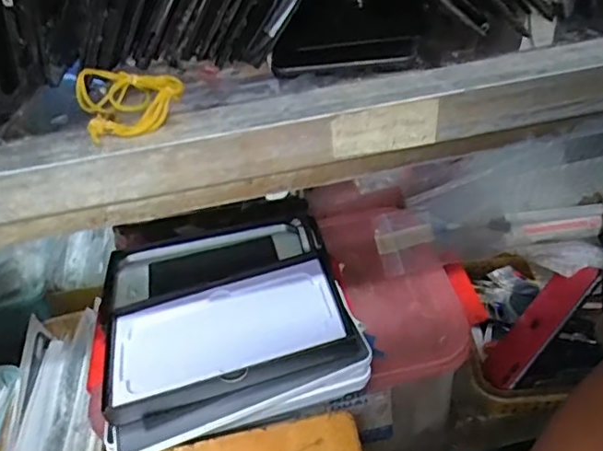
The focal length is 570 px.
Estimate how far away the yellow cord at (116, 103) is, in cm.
26.5
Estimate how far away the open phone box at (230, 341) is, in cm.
43.6
